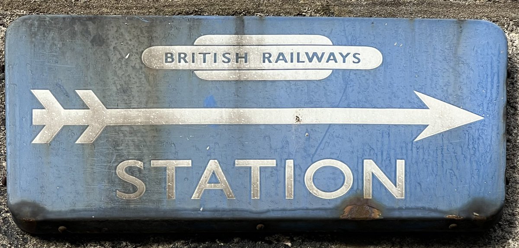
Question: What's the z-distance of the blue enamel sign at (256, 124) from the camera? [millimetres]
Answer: 1142 millimetres

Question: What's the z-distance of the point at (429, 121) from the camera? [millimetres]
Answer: 1149 millimetres

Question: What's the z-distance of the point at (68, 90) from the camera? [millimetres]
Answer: 1129 millimetres

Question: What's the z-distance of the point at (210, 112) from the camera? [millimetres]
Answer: 1140 millimetres

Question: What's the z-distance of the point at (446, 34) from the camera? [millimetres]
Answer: 1169 millimetres

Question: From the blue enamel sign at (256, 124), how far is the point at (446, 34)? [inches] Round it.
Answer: 16 inches

